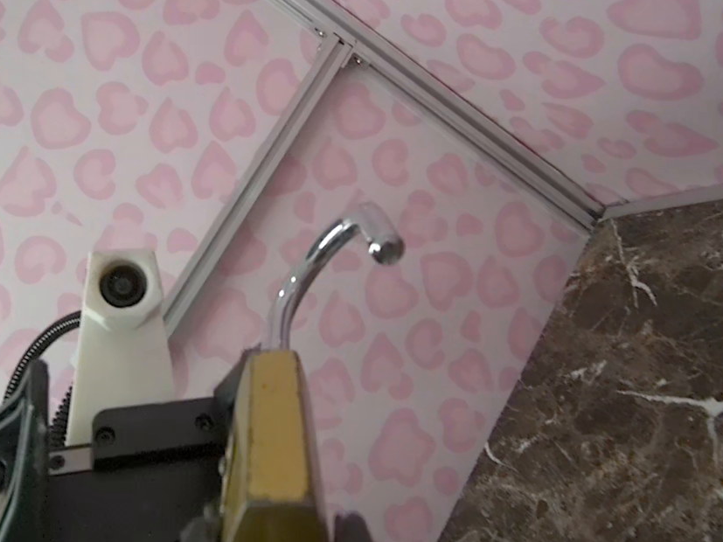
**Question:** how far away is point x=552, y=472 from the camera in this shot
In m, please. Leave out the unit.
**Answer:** 0.620

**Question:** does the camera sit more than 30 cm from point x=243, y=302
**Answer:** Yes.

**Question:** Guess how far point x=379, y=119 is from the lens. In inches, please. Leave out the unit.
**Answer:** 31.0

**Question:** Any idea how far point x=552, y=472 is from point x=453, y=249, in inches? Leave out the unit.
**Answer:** 11.4

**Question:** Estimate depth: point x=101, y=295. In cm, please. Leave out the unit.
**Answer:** 25.4

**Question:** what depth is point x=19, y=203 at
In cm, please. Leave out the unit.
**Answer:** 65.2

